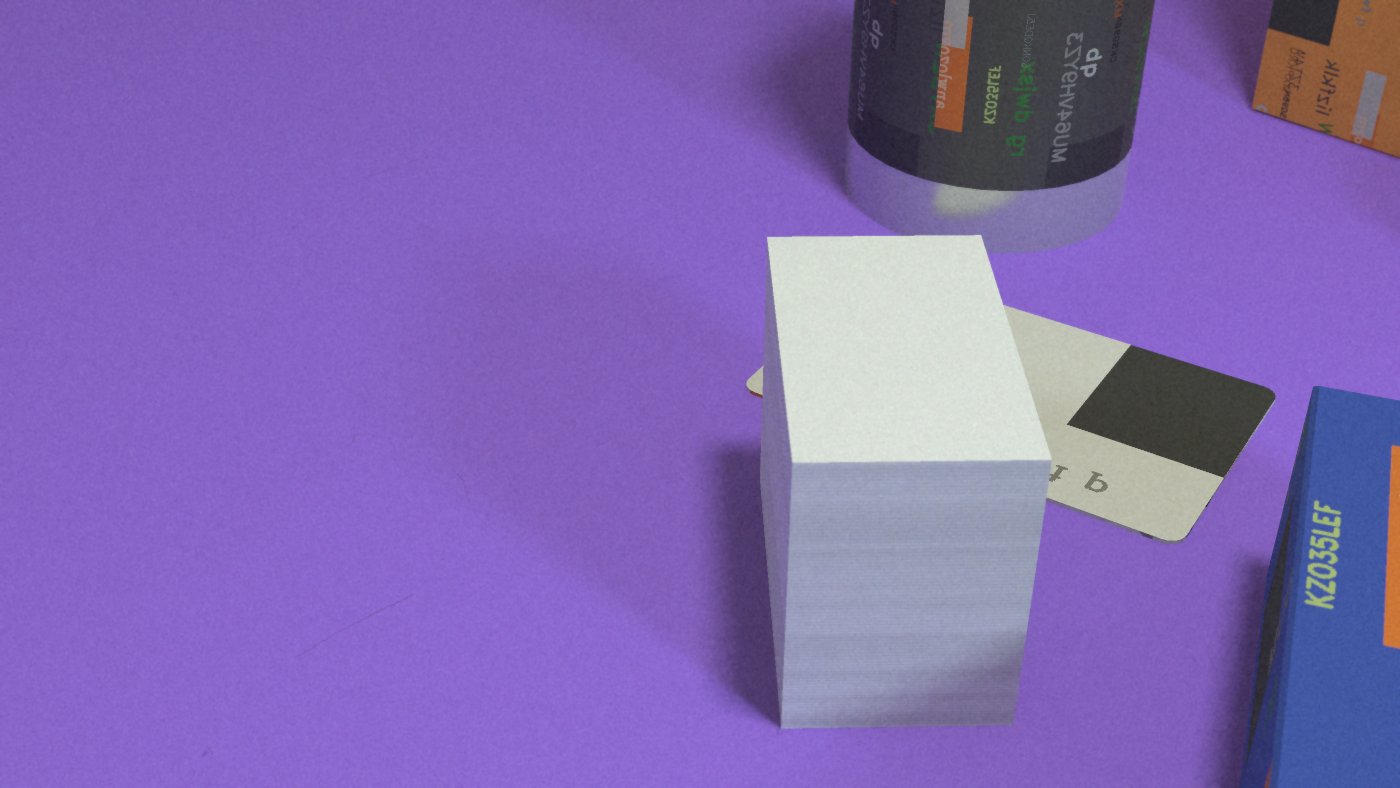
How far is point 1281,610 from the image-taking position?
0.23 meters

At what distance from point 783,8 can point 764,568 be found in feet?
0.78

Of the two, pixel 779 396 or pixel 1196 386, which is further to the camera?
pixel 1196 386

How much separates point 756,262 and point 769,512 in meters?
0.10

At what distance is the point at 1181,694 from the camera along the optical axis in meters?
0.26

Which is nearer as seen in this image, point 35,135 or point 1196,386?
point 1196,386

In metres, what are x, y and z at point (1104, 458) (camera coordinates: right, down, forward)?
(0.072, 0.011, 0.312)

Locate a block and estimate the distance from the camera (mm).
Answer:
[896,483], 233 mm

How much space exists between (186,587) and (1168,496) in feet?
0.54

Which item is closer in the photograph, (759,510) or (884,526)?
(884,526)

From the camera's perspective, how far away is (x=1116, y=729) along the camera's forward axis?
0.26 m

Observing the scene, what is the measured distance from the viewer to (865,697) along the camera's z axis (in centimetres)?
25.5

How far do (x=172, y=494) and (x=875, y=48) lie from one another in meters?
0.17

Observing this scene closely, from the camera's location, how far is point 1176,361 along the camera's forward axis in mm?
338

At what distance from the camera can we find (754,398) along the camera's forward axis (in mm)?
328

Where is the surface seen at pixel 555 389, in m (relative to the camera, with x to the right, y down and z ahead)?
(-0.027, -0.001, 0.331)

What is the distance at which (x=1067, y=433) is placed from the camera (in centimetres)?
31.8

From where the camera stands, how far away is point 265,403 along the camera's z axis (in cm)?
32.6
